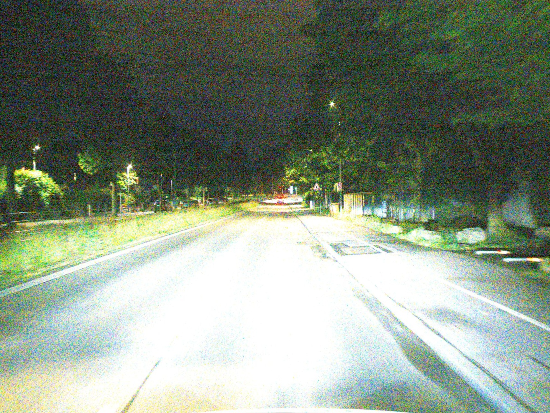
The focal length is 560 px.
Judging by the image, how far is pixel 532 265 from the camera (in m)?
11.4

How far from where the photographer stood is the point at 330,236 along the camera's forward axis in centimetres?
2188

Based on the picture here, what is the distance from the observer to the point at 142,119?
5207 centimetres

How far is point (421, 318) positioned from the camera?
6.93 meters

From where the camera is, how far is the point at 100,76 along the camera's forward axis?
47.6m

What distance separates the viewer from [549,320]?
21.3ft

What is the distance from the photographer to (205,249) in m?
17.1

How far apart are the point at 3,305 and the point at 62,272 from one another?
131 inches

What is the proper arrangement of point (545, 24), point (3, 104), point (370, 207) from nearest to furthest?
point (545, 24) → point (3, 104) → point (370, 207)

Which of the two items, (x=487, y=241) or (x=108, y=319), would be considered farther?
(x=487, y=241)

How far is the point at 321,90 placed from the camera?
5267 cm

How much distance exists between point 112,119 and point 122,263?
1443 inches

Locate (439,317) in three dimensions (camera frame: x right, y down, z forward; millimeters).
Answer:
(2053, 1317, 6913)

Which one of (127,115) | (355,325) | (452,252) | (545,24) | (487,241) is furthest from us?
(127,115)

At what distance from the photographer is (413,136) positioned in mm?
27684

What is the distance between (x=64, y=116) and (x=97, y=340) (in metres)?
28.2

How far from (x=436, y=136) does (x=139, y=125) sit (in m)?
30.7

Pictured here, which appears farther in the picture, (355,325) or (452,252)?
(452,252)

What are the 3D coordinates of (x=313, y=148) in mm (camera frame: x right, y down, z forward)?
(3868, -5461, 55166)

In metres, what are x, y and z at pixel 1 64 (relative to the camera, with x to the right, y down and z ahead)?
(-13.57, -6.69, 27.71)

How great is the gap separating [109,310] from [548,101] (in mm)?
6217

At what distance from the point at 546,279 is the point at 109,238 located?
11946 millimetres

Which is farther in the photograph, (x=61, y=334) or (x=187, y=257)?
(x=187, y=257)
